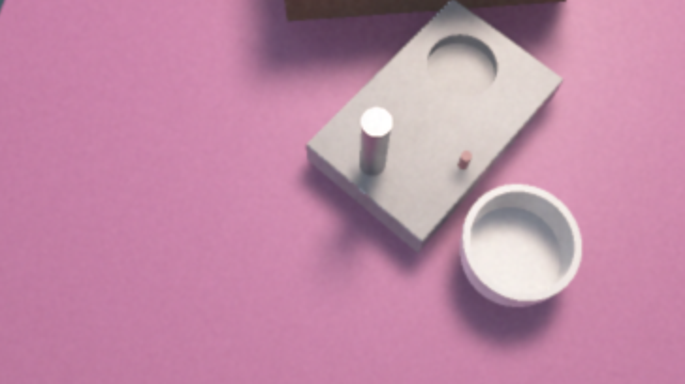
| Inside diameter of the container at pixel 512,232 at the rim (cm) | 4.0 |
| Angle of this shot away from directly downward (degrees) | 20 |
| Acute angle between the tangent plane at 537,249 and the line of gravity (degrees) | 90 |
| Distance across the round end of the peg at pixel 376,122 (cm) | 1.1 |
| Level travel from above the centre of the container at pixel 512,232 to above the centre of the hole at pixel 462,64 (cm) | 8.1 |
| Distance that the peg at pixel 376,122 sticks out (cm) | 3.9 |
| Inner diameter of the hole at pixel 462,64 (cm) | 3.1 |
